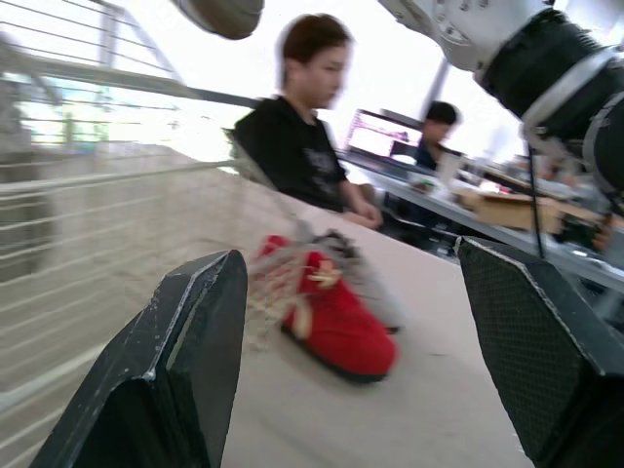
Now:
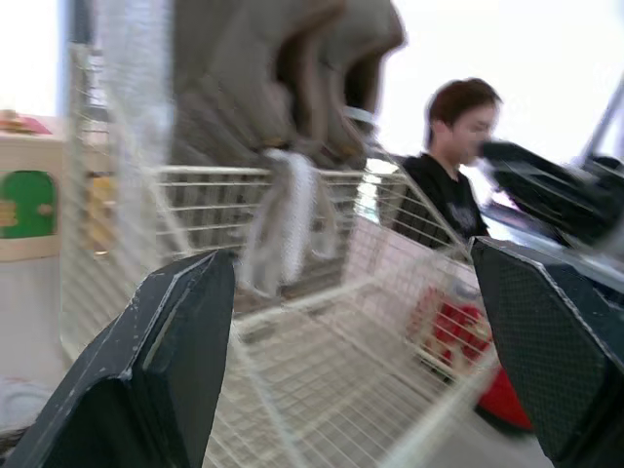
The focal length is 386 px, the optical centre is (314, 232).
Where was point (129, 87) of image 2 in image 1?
out of view
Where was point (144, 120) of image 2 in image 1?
out of view
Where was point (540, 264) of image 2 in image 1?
on the gripper
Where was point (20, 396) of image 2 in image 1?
out of view
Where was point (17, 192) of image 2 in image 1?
out of view
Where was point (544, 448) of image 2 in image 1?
on the gripper
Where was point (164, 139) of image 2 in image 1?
out of view
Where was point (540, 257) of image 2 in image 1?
on the gripper
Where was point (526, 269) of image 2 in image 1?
on the gripper
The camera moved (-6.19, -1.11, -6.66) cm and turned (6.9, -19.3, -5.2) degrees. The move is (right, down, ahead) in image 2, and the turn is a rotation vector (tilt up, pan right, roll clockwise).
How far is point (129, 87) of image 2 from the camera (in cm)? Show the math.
In image 1: out of view, so can't triangulate
Estimated depth: about 18.5 cm
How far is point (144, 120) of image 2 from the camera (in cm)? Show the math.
In image 1: out of view, so can't triangulate
Estimated depth: about 18.8 cm
